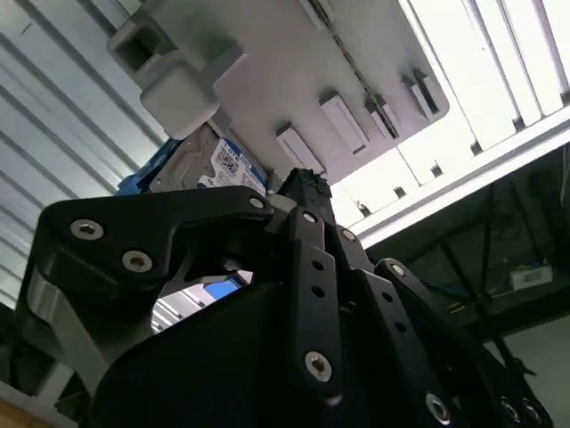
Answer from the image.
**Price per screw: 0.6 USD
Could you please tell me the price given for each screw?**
The price given for each screw is 0.6 USD.

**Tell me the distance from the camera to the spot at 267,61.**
28.7cm.

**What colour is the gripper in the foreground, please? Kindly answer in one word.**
Black

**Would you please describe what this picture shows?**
A black robotic gripper is seen close up near a hard drive and a grey plastic panel, with a ridged, pale surface behind them.

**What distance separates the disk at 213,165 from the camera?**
It's about 25.4cm away.

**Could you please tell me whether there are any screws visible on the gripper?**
Yes, there are.

